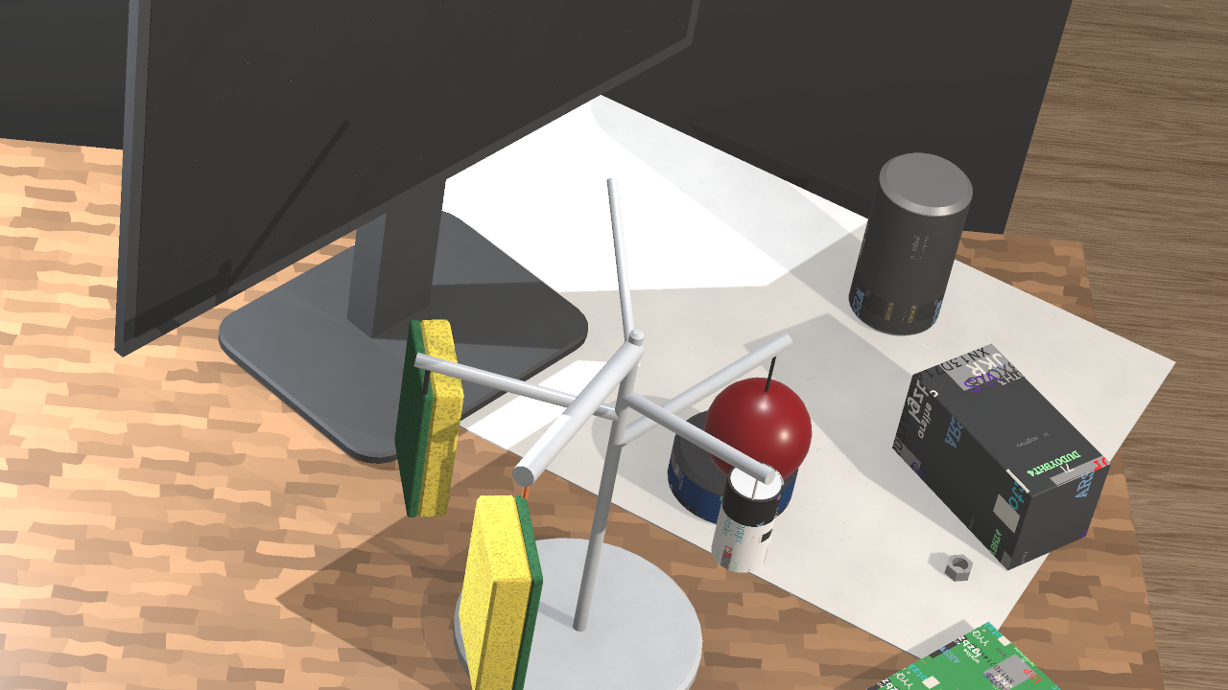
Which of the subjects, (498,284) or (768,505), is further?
(498,284)

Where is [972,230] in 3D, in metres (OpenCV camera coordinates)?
(0.303, -0.097, 2.675)

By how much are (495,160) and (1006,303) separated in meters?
0.390

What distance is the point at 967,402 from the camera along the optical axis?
211.3cm

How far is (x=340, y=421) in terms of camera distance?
2.106 metres

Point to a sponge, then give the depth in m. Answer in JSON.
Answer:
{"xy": [428, 422], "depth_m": 1.893}

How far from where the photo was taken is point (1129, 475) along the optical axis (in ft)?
10.492

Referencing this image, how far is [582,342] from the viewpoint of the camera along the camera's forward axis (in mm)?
2203

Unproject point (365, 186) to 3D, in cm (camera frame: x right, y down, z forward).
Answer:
(-16.0, -10.2, 203.4)

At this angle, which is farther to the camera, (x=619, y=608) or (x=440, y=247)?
(x=440, y=247)

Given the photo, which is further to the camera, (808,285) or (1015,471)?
(808,285)

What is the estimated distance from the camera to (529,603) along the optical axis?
1.707 meters

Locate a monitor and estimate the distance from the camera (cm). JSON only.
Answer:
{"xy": [342, 152], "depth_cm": 199.2}

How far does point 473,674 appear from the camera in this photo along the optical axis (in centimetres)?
175.6

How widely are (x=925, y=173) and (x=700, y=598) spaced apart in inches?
14.15

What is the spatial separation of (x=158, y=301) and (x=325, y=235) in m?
0.143

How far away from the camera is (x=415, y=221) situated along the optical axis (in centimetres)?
212.5

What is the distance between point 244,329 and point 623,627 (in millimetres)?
355

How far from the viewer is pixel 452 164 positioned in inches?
82.60
